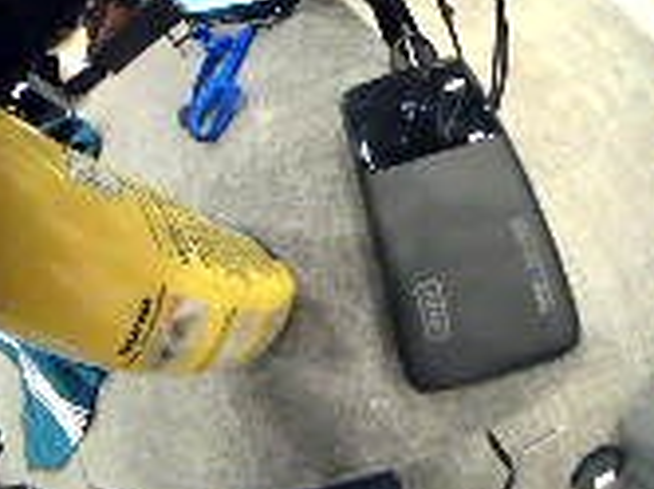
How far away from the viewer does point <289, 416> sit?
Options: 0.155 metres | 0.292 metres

0.155 metres

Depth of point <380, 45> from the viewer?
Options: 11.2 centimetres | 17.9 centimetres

17.9 centimetres

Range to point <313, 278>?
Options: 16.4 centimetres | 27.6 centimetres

16.4 centimetres

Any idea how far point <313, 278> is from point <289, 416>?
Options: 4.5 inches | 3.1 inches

3.1 inches

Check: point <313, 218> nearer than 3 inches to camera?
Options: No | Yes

No

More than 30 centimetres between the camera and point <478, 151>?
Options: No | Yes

No

